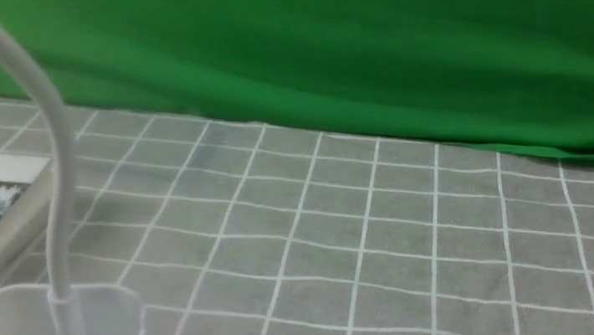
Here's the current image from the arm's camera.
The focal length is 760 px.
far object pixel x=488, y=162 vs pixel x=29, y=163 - Pixel x=488, y=162
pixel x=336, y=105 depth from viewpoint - 61.9 cm
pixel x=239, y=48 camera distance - 61.3 cm
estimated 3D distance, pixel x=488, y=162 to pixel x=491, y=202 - 5.5 cm
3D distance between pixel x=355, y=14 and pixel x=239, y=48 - 9.7 cm
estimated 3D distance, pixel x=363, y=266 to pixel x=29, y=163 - 22.3 cm
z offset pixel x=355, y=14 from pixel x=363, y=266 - 11.0 cm
